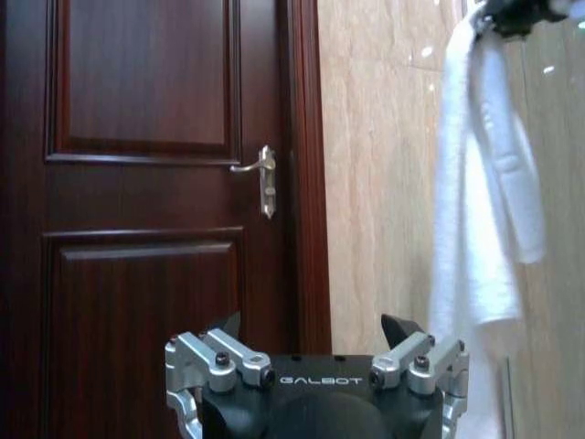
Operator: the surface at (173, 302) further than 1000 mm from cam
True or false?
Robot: false
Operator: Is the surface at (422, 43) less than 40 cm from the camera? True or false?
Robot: false
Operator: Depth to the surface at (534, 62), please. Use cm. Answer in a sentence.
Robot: In camera coordinates, the surface at (534, 62) has a depth of 103.5 cm.
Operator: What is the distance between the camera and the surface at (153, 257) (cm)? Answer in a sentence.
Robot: The surface at (153, 257) has a depth from the camera of 73.4 cm.
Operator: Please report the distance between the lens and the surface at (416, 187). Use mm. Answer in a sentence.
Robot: From the viewpoint of this photo, the surface at (416, 187) is 850 mm away.
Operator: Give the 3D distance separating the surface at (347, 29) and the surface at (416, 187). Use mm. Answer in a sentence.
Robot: The surface at (416, 187) lies at a distance from the surface at (347, 29) of about 385 mm.
